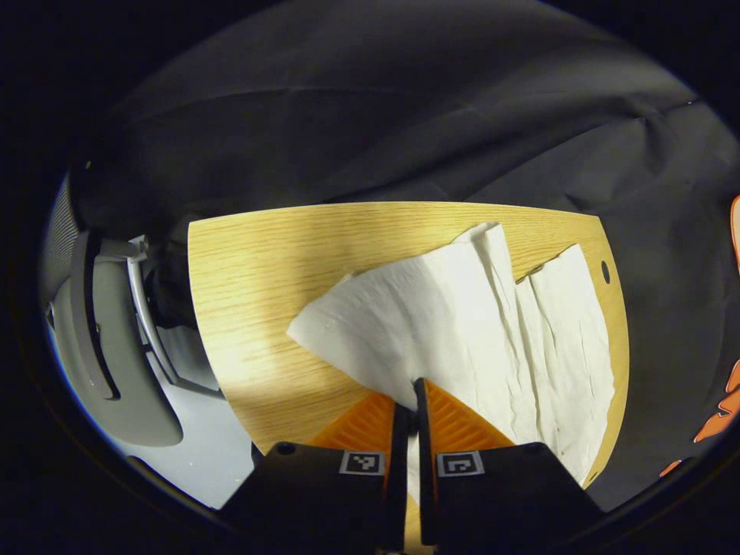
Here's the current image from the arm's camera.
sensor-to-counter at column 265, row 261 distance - 0.134 meters
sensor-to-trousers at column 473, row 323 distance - 0.169 meters
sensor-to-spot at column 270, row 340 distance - 0.125 meters
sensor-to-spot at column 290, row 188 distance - 0.654 meters
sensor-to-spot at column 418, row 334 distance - 0.148 meters
